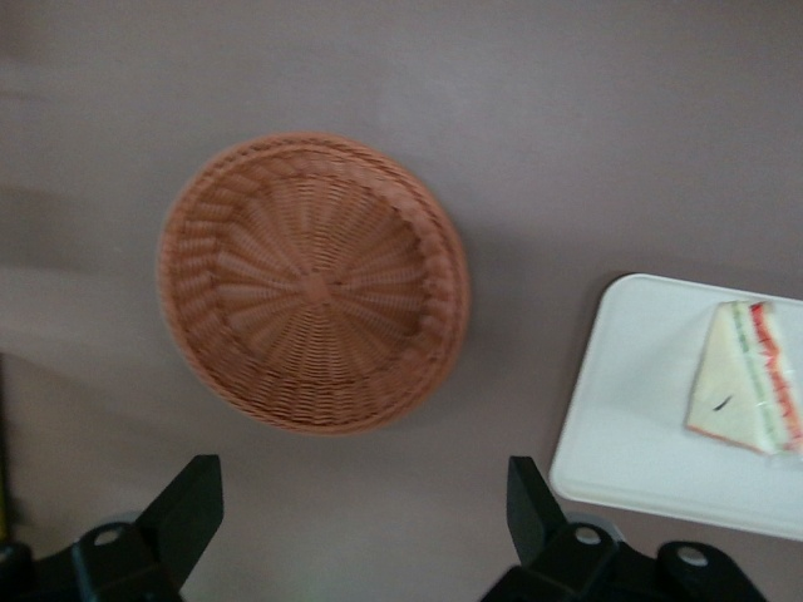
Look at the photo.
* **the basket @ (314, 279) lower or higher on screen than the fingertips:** higher
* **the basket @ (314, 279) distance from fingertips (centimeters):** 35.2
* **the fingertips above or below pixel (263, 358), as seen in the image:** below
